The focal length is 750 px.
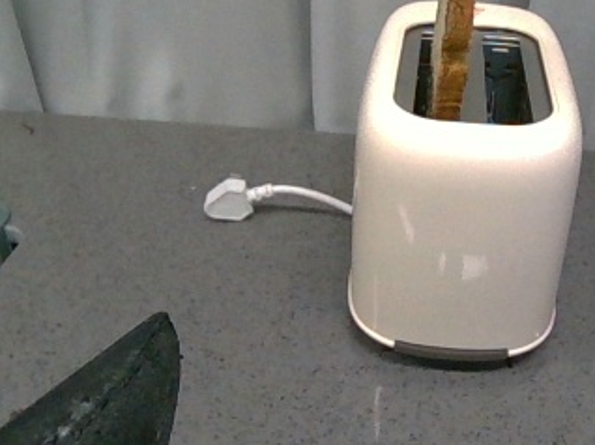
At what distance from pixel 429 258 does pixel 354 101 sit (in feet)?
1.07

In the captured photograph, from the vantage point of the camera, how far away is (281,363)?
482mm

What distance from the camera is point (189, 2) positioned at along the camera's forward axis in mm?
693

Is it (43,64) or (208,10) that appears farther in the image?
(43,64)

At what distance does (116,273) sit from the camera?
0.57m

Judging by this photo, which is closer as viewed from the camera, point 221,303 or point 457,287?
point 457,287

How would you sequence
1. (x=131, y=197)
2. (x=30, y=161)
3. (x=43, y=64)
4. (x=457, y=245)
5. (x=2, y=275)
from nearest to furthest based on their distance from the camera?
(x=457, y=245) < (x=2, y=275) < (x=131, y=197) < (x=30, y=161) < (x=43, y=64)

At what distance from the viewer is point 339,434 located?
0.43 m

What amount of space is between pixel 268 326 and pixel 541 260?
19.1cm

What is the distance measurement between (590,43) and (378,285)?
340mm

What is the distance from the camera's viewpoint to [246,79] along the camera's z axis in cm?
72.9

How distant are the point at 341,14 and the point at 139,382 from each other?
61.2 centimetres

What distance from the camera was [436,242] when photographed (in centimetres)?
41.1

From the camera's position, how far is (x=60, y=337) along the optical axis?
0.52m

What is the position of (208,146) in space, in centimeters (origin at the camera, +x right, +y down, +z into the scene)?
(-8.1, -7.1, 71.9)

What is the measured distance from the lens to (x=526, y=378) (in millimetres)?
458

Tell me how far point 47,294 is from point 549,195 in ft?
1.16

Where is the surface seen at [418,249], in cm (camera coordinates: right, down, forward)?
(6.8, 1.5, 41.8)

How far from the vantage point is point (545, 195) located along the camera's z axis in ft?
1.27

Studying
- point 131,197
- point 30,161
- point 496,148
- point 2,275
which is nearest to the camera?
point 496,148

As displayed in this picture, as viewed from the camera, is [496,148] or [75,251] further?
[75,251]

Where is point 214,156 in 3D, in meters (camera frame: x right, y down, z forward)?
(-0.074, -0.061, 0.701)

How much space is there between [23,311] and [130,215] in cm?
12.2
